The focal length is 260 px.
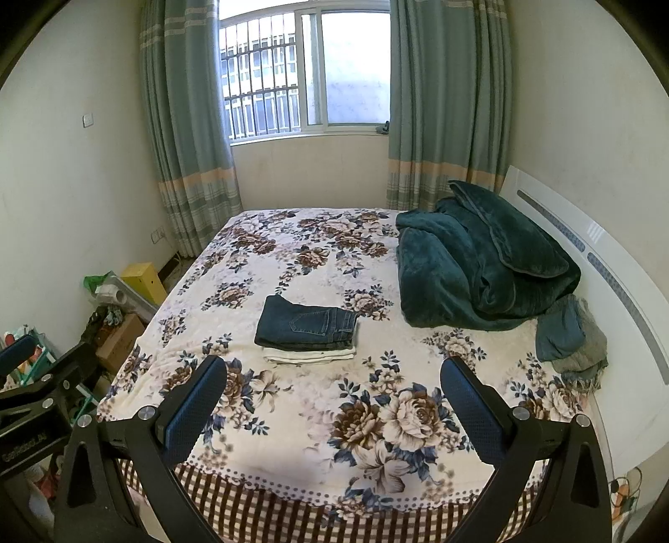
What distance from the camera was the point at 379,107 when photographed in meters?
1.50

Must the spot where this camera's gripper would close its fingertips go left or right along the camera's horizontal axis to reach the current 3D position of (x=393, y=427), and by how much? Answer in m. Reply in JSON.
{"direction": "right", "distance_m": 0.158}

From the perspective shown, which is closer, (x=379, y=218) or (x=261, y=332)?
(x=261, y=332)

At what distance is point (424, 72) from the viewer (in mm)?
1111

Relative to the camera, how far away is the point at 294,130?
5.675 feet

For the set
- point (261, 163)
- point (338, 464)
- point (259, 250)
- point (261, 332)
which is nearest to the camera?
point (338, 464)

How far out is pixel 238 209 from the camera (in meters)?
1.88

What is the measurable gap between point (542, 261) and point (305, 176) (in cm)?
159.9

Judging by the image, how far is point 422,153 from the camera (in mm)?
1459

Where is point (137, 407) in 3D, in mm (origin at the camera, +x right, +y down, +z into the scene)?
(-650, 425, 567)

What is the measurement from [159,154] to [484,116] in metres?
2.40

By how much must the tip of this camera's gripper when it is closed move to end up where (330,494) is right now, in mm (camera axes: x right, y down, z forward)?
(-11, 472, 305)

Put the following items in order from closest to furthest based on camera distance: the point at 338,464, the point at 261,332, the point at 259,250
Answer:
1. the point at 338,464
2. the point at 261,332
3. the point at 259,250

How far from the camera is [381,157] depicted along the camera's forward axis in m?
1.61

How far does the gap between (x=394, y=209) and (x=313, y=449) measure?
62.31 inches

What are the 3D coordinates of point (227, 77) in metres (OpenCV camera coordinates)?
(-0.866, -1.623, 1.438)

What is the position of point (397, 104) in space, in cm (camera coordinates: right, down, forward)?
(39.4, -108.7, 127.8)

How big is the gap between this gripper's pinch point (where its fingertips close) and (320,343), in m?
0.62

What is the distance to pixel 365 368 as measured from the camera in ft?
2.43

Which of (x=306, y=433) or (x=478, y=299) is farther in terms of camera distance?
(x=478, y=299)

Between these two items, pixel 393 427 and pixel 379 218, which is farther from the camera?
pixel 379 218

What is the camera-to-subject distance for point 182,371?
69.9cm

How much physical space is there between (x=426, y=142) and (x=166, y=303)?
5.786ft

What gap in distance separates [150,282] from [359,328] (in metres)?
1.51

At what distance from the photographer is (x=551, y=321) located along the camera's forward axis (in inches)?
28.79

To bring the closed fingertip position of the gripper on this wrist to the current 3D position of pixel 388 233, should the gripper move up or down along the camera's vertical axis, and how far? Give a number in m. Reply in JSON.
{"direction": "up", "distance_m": 0.279}

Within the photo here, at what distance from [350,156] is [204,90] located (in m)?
1.21
